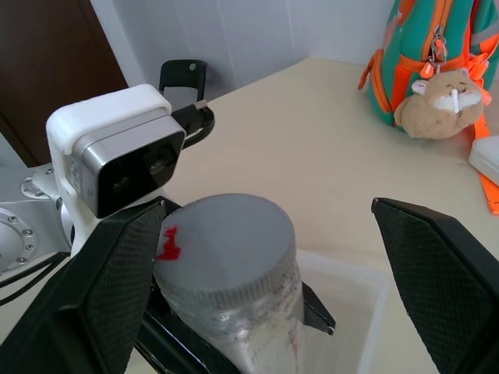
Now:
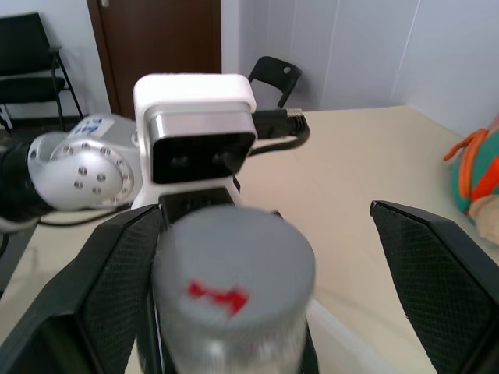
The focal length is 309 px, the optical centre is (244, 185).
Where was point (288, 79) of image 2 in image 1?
[197, 75]
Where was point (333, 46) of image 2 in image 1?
[225, 27]
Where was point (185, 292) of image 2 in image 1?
moved
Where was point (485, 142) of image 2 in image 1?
[384, 58]
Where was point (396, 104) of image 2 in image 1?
[301, 59]
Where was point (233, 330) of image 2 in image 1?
moved
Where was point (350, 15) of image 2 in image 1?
out of view
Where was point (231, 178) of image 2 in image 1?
moved
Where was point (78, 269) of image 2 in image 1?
on the gripper
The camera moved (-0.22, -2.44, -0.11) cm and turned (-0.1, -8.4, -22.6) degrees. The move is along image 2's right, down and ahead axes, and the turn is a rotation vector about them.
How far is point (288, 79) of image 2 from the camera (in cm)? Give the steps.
Same point in image 1: (197, 75)
Lens distortion: small
With the camera's turn undone = (197, 75) rotated by (0.1, 8.4, 22.6) degrees = (287, 74)
Parallax in y = 74 - 79 = -5 px, too small to triangulate
Depth by eye ≈ 122.9 cm
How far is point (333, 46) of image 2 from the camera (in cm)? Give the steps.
Same point in image 1: (225, 27)
Lens distortion: small
With the camera's turn undone = (225, 27) rotated by (0.1, 8.4, 22.6) degrees = (333, 38)
Parallax in y = 38 - 46 = -8 px, too small to triangulate
Depth by eye ≈ 99.9 cm
